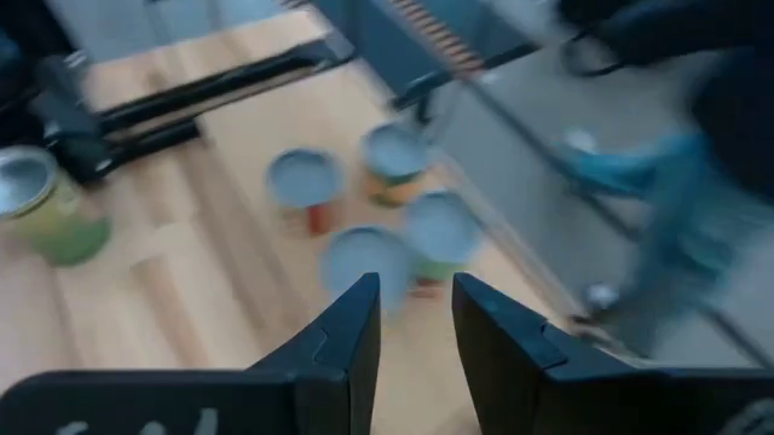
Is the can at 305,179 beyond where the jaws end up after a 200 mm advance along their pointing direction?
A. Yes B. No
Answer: A
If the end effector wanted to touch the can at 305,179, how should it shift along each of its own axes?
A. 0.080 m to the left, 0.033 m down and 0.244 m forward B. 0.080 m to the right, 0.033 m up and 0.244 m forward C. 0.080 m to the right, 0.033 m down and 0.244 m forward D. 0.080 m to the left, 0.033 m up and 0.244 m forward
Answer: A
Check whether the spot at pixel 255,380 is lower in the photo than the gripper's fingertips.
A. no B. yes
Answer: B
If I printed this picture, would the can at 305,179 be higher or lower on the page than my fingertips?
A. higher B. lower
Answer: A
